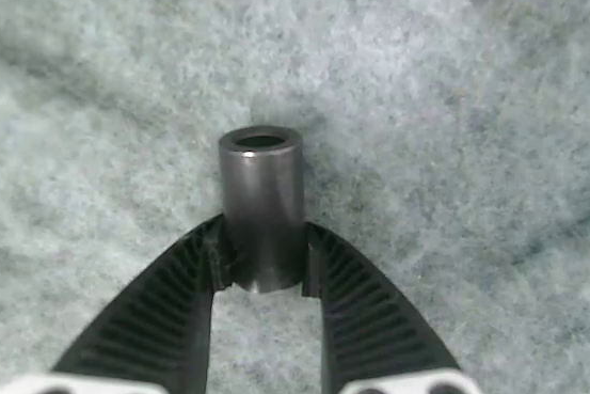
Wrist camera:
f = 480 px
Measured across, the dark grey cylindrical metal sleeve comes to 2 cm.
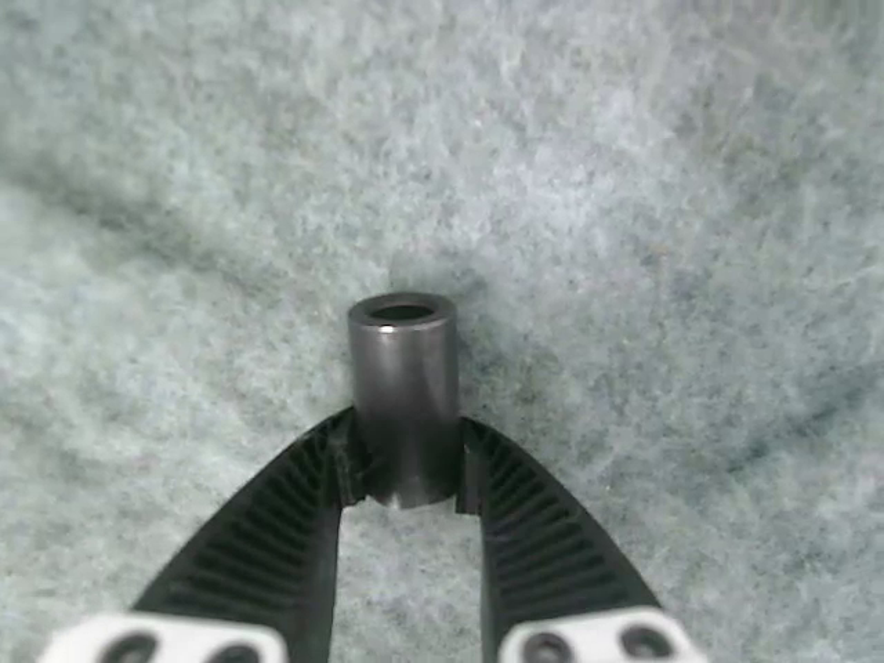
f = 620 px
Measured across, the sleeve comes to 2 cm.
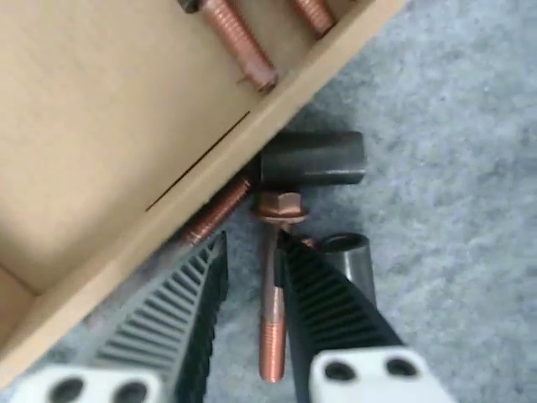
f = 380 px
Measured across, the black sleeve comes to 2 cm.
